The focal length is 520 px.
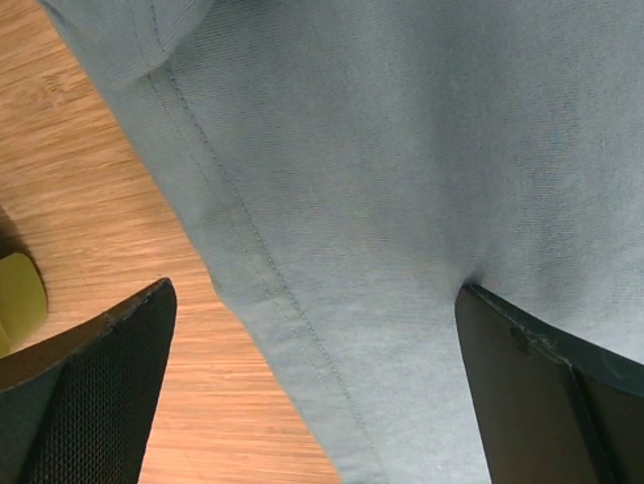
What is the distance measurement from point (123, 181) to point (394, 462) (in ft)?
0.508

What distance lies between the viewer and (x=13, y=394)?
0.241ft

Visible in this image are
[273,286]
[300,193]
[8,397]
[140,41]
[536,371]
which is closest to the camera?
[8,397]

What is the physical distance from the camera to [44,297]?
21.4 centimetres

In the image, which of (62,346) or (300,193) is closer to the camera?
(62,346)

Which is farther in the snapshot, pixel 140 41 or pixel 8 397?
pixel 140 41

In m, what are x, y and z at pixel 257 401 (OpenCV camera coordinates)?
(-0.027, 0.068, 0.222)

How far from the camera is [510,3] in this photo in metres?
0.103

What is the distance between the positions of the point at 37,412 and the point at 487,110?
10.6cm

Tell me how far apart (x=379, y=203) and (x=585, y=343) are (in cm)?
6.4

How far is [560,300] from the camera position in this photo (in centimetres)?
14.4

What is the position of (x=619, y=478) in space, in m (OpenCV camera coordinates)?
(0.041, 0.032, 0.070)

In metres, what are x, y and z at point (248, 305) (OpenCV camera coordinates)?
(-0.026, 0.022, 0.183)

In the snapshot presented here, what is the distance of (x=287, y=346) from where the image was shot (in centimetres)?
19.1

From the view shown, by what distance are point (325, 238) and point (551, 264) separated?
0.063 m

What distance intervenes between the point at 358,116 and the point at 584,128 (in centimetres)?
5.2

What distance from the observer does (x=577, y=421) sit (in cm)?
8.1

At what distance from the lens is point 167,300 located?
0.145 meters

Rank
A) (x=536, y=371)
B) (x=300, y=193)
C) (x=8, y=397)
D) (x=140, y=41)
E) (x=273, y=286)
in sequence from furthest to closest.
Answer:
(x=273, y=286)
(x=300, y=193)
(x=140, y=41)
(x=536, y=371)
(x=8, y=397)

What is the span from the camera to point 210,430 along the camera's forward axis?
0.820 ft

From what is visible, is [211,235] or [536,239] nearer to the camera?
[536,239]

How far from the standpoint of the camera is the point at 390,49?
0.381 ft

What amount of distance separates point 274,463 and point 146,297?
15.3cm
